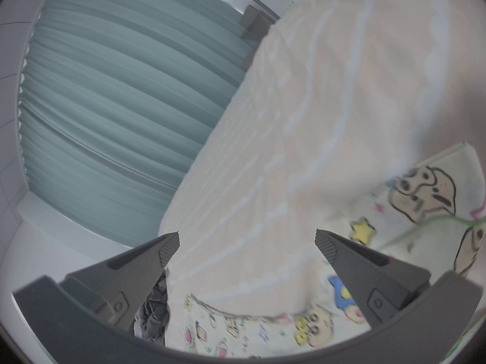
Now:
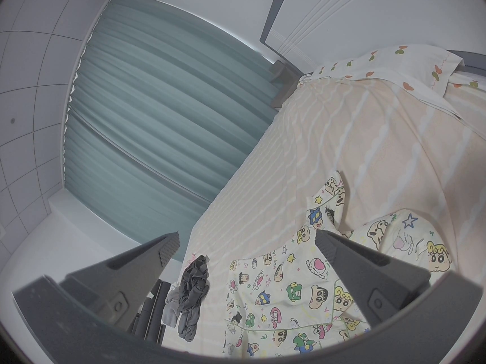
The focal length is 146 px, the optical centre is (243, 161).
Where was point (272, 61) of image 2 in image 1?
[242, 11]
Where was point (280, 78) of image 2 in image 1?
[252, 32]
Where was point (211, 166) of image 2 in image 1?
[174, 147]
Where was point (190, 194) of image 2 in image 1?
[154, 182]
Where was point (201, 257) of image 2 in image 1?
hidden
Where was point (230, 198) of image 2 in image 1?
[192, 187]
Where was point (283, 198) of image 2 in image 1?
[257, 203]
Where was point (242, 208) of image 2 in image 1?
[200, 206]
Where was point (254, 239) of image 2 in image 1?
[211, 271]
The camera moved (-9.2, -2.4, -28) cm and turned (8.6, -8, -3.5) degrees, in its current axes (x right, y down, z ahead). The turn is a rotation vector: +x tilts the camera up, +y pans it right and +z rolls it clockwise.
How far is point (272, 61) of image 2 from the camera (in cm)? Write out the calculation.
Same point in image 1: (242, 11)
Lens distortion: too large to triangulate
Estimated depth ≈ 119.0 cm
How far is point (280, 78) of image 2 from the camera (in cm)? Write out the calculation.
Same point in image 1: (252, 32)
Lens distortion: too large to triangulate
Estimated depth ≈ 119.9 cm
